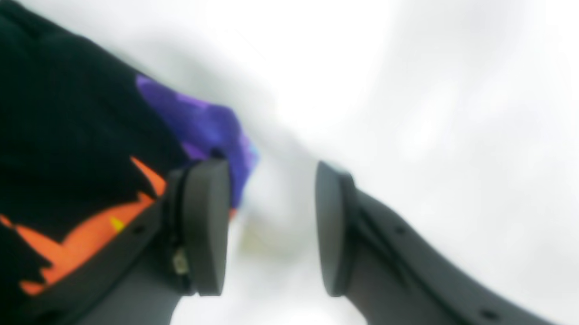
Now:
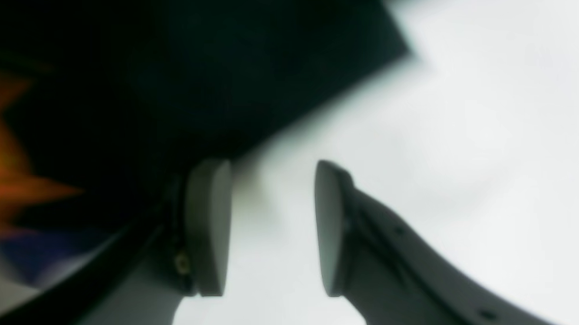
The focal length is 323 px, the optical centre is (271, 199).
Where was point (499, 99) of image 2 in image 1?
[253, 71]
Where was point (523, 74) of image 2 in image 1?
[269, 36]
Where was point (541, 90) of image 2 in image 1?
[292, 44]
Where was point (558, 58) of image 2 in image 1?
[299, 5]
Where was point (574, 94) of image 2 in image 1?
[330, 33]
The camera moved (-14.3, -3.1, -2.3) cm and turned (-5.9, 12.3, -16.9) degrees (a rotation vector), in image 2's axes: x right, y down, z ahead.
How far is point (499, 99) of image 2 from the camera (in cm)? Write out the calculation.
Same point in image 1: (253, 71)
Lens distortion: small
With the camera's turn undone = (253, 71) rotated by (5.9, -12.3, 16.9) degrees = (227, 17)
Shift in x = 227 - 499 = -272 px
Pixels from centre = 227 - 271 = -44 px
Depth = (focal length * move right - pixels from centre * move ahead) / shift = (323 * (-14.3) - (-44) * (-2.3)) / (-272) = (-4618.9 - 101.2) / (-272) = -4720.1 / (-272) = 17.4 cm
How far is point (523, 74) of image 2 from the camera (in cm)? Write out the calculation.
Same point in image 1: (269, 36)
Lens distortion: small
With the camera's turn undone = (269, 36) rotated by (5.9, -12.3, 16.9) degrees = (254, -13)
Shift in x = 254 - 523 = -269 px
Pixels from centre = 254 - 271 = -17 px
Depth = (focal length * move right - pixels from centre * move ahead) / shift = (323 * (-14.3) - (-17) * (-2.3)) / (-269) = (-4618.9 - 39.1) / (-269) = -4658 / (-269) = 17.3 cm
